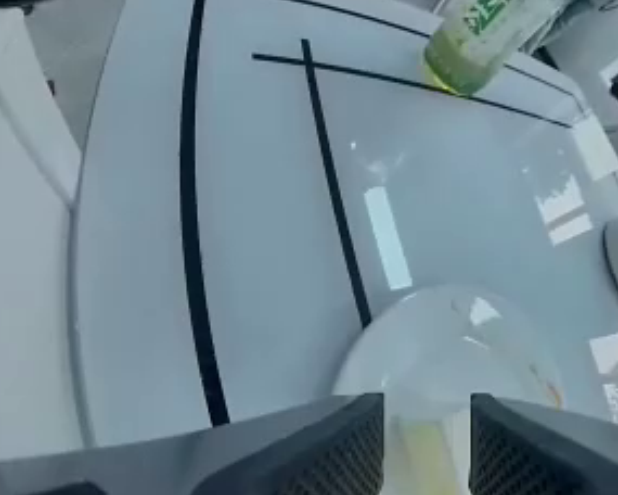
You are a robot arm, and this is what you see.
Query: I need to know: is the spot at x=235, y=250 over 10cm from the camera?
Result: Yes.
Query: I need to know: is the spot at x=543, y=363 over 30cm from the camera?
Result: No.
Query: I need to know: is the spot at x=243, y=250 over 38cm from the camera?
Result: No.
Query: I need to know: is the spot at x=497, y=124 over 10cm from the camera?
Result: Yes.
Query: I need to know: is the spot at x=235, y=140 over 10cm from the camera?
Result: Yes.
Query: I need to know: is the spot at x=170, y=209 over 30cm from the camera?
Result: No.
